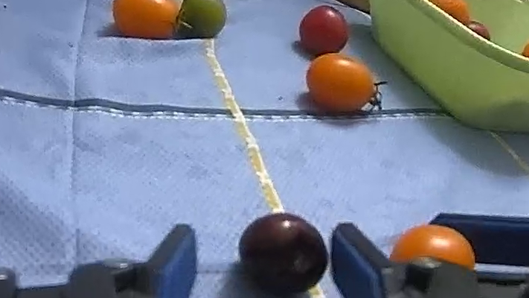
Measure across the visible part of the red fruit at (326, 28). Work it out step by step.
Physical size ≈ 2.9 cm
Edge pixels: (299, 34), (347, 25)
Size in the image = sqrt((347 - 299)^2 + (34 - 25)^2) = 49 px
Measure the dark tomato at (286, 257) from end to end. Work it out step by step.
Physical size ≈ 2.6 cm
Edge pixels: (252, 222), (314, 285)
Size in the image = sqrt((314 - 252)^2 + (285 - 222)^2) = 88 px
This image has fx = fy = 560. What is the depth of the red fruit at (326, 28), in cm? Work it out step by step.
Depth = focal length * physical size / size in the image = 560 * 2.9 / 49 = 33.1 cm
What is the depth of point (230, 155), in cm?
22.1
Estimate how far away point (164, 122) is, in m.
0.228
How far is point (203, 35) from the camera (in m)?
0.303
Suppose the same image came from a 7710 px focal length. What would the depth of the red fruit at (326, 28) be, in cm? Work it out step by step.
Depth = focal length * physical size / size in the image = 7710 * 2.9 / 49 = 456.3 cm
